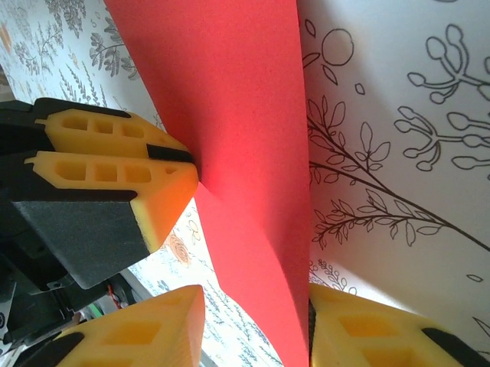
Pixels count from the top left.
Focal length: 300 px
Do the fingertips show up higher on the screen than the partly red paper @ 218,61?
no
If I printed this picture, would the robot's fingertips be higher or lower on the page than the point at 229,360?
higher
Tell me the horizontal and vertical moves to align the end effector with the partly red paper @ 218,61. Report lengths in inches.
0.4 left and 2.6 up
